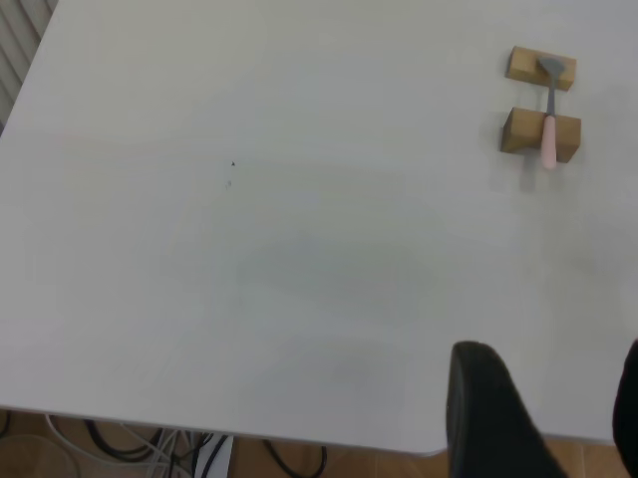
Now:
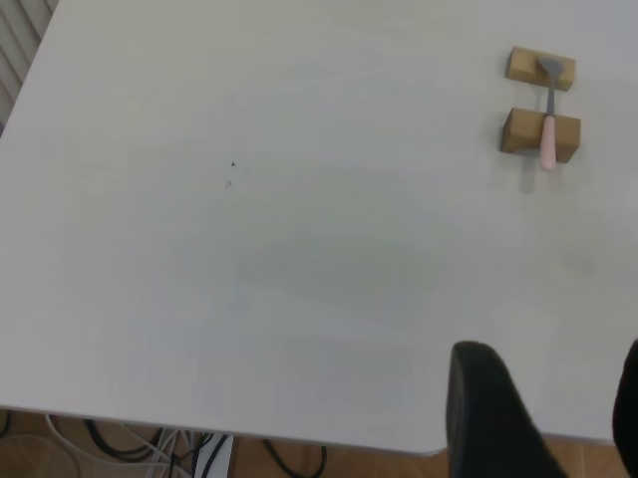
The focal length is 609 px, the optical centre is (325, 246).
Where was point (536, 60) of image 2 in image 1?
[537, 59]
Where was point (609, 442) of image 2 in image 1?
[609, 442]
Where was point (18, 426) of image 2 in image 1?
[18, 426]
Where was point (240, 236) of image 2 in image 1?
[240, 236]
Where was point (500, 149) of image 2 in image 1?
[501, 150]
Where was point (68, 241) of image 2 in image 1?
[67, 241]
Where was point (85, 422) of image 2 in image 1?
[85, 423]
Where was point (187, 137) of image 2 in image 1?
[187, 137]
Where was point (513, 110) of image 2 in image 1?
[514, 109]
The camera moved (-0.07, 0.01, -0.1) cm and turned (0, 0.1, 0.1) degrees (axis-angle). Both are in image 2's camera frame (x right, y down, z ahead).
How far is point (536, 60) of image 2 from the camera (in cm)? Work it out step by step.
In image 1: (537, 59)
Lens distortion: small
Without the rotation = (537, 59) rotated by (0, -0.1, -0.1) degrees = (535, 59)
Parallax in x = 535 - 536 = -1 px, too small to triangulate
Estimated depth ≈ 59.5 cm
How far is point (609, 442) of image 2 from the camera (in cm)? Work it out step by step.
In image 1: (609, 442)
Lens distortion: small
Without the rotation = (609, 442) rotated by (0, -0.1, -0.1) degrees = (608, 441)
Parallax in x = 608 - 609 = -1 px, too small to triangulate
Estimated depth ≈ 45.4 cm
